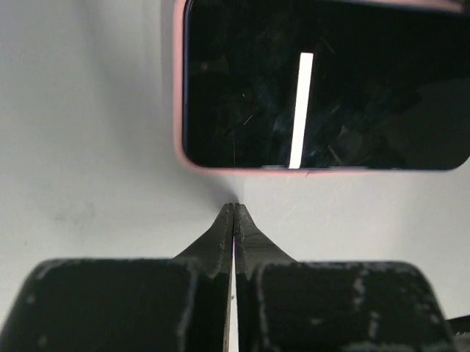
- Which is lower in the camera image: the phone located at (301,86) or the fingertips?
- In the camera image, the fingertips appear lower than the phone located at (301,86).
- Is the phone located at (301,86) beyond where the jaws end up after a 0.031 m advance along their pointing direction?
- nope
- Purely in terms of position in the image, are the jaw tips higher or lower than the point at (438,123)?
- The jaw tips are lower in the image.
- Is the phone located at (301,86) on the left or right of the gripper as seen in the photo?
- From what I can see, right.
